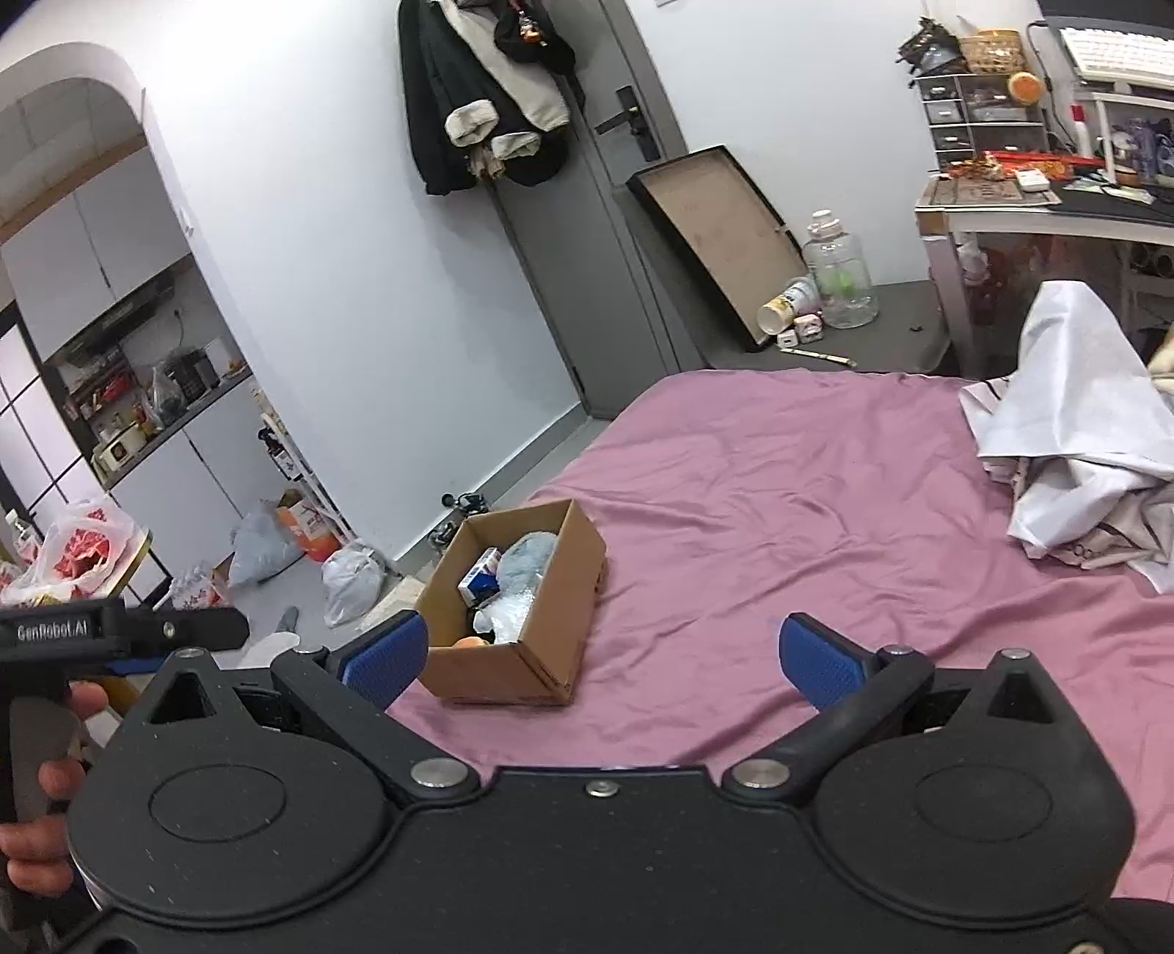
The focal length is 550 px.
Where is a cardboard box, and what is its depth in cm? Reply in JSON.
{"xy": [536, 671], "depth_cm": 44.7}
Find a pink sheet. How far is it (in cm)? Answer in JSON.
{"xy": [743, 498], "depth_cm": 61.4}
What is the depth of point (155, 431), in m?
1.963
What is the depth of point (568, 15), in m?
1.033
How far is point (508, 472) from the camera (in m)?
1.866
